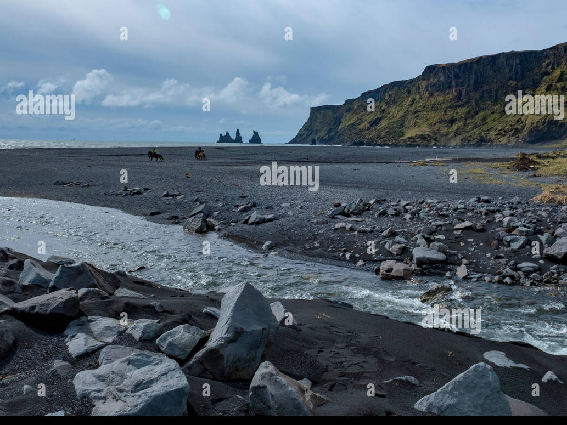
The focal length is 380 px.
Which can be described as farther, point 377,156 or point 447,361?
point 377,156

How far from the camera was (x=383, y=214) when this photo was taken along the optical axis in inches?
533

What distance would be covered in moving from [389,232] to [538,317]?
492 cm

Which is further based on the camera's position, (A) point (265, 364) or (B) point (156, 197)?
(B) point (156, 197)

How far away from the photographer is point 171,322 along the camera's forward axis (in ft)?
15.8

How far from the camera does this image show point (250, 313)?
13.5ft

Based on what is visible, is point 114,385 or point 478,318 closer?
point 114,385

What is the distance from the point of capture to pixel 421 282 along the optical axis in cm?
872

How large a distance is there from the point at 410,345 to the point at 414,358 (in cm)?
41

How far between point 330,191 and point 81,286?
1741 centimetres

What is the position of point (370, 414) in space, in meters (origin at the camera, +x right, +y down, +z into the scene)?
(0.73, 1.70, 3.23)

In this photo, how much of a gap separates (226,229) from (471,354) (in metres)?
10.0

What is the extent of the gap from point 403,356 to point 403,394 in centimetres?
105

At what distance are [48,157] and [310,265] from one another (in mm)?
58110

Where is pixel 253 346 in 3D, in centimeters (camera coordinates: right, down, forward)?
(-30, 135, 385)

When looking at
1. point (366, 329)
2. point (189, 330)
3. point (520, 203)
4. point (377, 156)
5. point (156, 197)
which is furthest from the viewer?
point (377, 156)

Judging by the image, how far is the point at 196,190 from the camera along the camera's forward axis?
22.1 metres

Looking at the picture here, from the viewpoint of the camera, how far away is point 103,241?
1211 centimetres

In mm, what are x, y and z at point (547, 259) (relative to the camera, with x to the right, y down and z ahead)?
(6448, 1149, 9201)

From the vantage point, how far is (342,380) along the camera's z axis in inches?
157

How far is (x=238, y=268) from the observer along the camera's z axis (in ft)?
32.0

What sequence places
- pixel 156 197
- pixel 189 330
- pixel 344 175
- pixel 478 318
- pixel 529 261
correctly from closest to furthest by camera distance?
pixel 189 330 → pixel 478 318 → pixel 529 261 → pixel 156 197 → pixel 344 175

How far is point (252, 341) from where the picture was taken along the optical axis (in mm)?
3874
